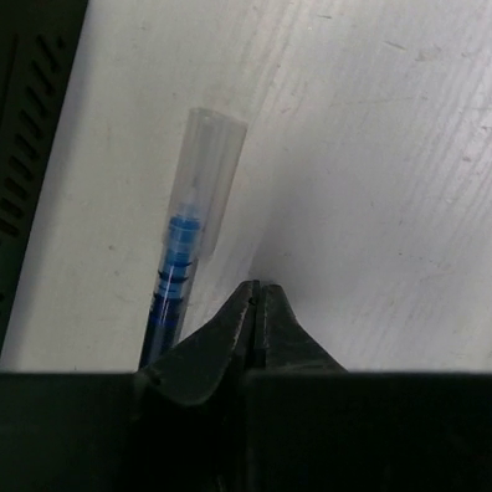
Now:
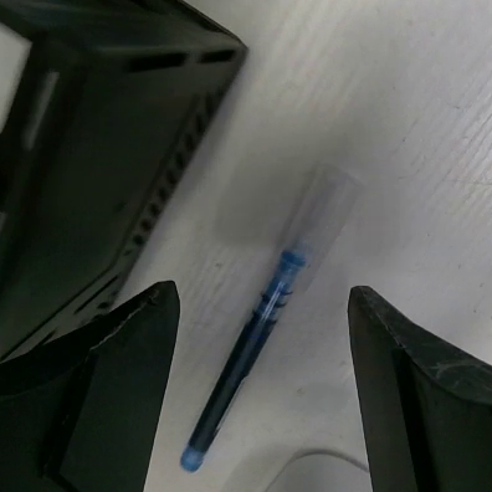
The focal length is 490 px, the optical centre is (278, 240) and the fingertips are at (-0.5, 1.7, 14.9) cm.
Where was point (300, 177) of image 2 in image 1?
[175, 128]
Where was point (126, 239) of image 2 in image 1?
out of view
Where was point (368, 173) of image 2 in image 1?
[248, 111]
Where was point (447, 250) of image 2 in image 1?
[355, 186]
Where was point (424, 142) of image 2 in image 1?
[301, 64]
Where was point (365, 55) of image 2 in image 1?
out of view
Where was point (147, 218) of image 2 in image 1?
[7, 197]
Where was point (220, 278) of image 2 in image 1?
[117, 263]
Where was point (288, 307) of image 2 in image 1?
[194, 282]
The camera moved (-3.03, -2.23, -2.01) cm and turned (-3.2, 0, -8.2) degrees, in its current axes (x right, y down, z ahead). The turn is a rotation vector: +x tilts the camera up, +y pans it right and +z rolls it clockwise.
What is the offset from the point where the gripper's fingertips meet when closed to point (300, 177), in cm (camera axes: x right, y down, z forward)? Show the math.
Same point in image 1: (175, 128)
Lens distortion: small
With the camera's turn undone = (175, 128) rotated by (3.2, 0, 8.2) degrees = (193, 85)
Shift in x = 193 - 300 = -107 px
Pixels from centre = 193 - 278 = -85 px
Depth = (focal length · move right - pixels from centre · move ahead) / shift = (490 · (-3.03) - (-85) · (-2.01)) / (-107) = (-1484.7 - 170.85) / (-107) = -1655.55 / (-107) = 15.5 cm
Right of the camera = (x - centre x) · depth / focal length = (300 - 278) · 15.5 / 490 = 0.7 cm
Down from the camera = (y - centre y) · depth / focal length = (177 - 240) · 15.5 / 490 = -2.0 cm
From the fingertips = (right, down, depth) - fingertips = (0.7, -2.0, 15.5) - (-0.5, 1.7, 14.9) = (1.2, -3.7, 0.6) cm
Is that point where the fingertips would close? no
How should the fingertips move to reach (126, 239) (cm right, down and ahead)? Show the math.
Same point in image 1: out of view, so can't triangulate
Depth by eye ≈ 14.5 cm
Right of the camera = (x - centre x) · depth / focal length = (126 - 278) · 14.5 / 490 = -4.5 cm
Down from the camera = (y - centre y) · depth / focal length = (239 - 240) · 14.5 / 490 = 0.0 cm
From the fingertips = (right, down, depth) - fingertips = (-4.5, 0.0, 14.5) - (-0.5, 1.7, 14.9) = (-4.0, -1.7, -0.4) cm
Is that point where the fingertips would close? maybe
